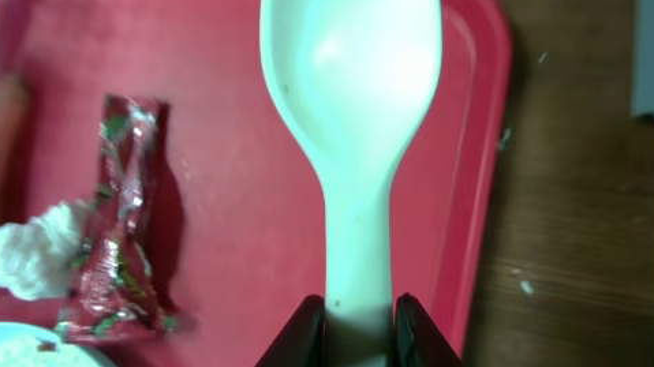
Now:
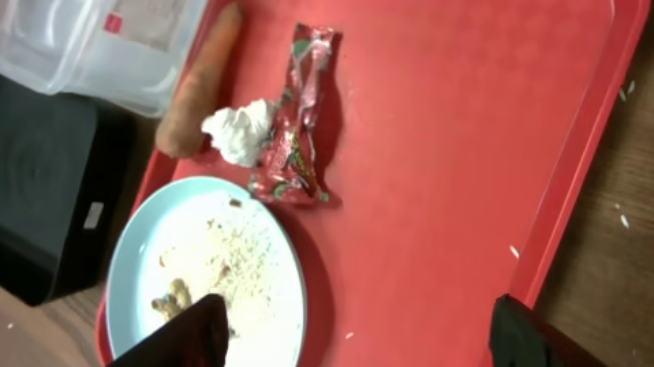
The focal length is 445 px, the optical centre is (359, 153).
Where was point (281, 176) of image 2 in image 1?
[105, 306]
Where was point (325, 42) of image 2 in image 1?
[149, 117]
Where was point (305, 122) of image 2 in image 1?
[129, 228]
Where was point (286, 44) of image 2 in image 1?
[93, 122]
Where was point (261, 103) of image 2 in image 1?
[63, 208]
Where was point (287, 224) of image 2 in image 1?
[125, 363]
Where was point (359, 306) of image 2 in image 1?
out of view
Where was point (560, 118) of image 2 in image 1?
[438, 178]
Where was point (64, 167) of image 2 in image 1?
out of view
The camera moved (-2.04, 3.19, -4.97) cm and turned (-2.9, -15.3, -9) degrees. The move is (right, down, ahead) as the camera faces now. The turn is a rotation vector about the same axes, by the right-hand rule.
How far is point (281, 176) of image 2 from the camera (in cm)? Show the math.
Same point in image 1: (105, 306)
Lens distortion: small
With the camera's turn undone = (105, 306) rotated by (2.9, 15.3, 9) degrees = (231, 239)
Parallax in y = 239 - 176 = 63 px
Pixels from centre = 239 - 153 = 86 px
Depth = (focal length * move down - pixels from centre * move ahead) / parallax = (445 * 3.19 - 86 * (-4.97)) / 63 = (1419.55 - (-427.42)) / 63 = 1846.97 / 63 = 29.3 cm
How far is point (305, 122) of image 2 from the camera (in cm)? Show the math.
Same point in image 1: (129, 228)
Lens distortion: small
With the camera's turn undone = (129, 228) rotated by (2.9, 15.3, 9) degrees = (258, 175)
Parallax in y = 175 - 122 = 53 px
Pixels from centre = 175 - 153 = 22 px
Depth = (focal length * move down - pixels from centre * move ahead) / parallax = (445 * 3.19 - 22 * (-4.97)) / 53 = (1419.55 - (-109.34)) / 53 = 1528.89 / 53 = 28.8 cm
